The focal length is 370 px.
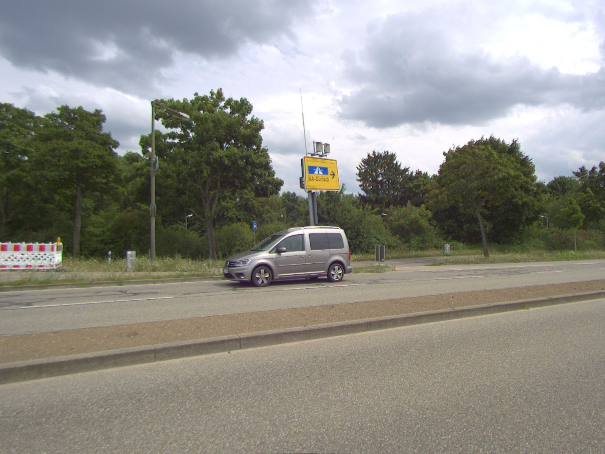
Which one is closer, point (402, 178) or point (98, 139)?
point (98, 139)

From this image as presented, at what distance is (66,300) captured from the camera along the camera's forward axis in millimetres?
8423

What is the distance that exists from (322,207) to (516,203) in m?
21.1

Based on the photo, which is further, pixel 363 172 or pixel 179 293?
pixel 363 172

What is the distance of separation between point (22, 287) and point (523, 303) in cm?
1295

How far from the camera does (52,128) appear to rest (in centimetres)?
2844

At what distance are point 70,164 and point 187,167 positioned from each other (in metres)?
13.7

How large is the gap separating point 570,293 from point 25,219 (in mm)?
41825

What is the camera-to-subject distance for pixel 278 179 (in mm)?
27659

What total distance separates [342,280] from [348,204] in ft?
70.3

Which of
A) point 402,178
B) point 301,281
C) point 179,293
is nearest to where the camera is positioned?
point 179,293

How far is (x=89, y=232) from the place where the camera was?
101ft

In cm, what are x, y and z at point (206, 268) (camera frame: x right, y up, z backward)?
(-360, -149, -1408)

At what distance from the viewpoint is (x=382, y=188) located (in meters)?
62.7

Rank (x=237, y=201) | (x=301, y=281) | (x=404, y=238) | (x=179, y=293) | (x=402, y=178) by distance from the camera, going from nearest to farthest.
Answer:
(x=179, y=293) < (x=301, y=281) < (x=404, y=238) < (x=237, y=201) < (x=402, y=178)

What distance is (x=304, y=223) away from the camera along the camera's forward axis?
33643 millimetres

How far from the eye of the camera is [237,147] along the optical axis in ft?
79.5

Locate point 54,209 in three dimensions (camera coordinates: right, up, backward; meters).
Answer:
(-25.80, 1.75, -39.30)

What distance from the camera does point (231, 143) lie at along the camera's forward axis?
2367 cm

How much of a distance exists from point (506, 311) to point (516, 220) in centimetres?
4311

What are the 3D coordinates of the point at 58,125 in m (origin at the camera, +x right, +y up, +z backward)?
(-18.59, 7.45, -28.90)

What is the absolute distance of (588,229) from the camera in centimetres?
4952

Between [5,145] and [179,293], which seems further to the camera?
[5,145]
